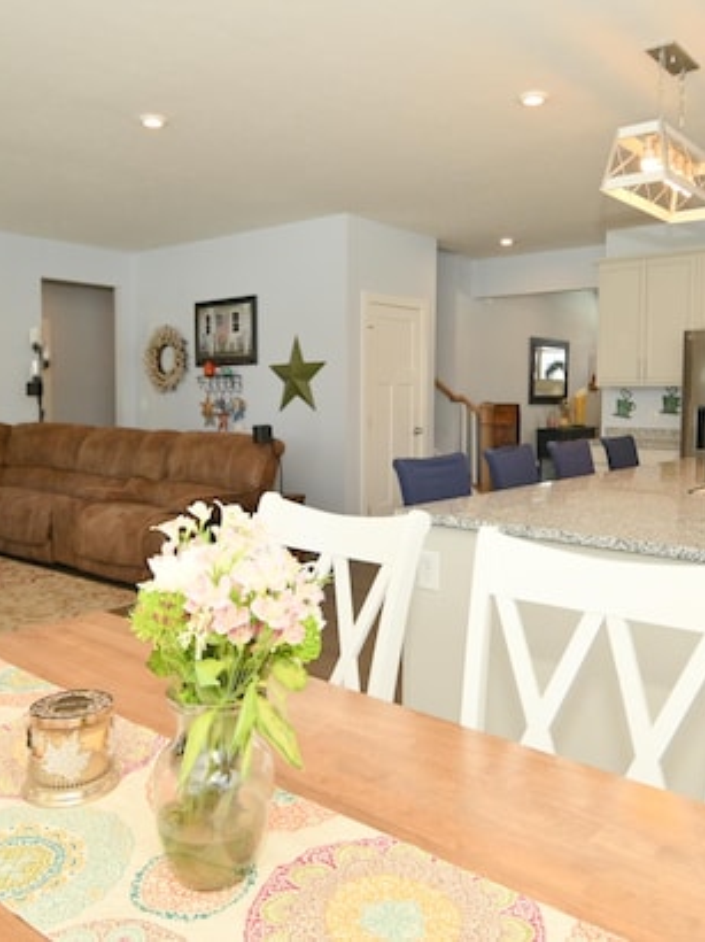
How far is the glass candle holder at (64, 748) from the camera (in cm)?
94.5
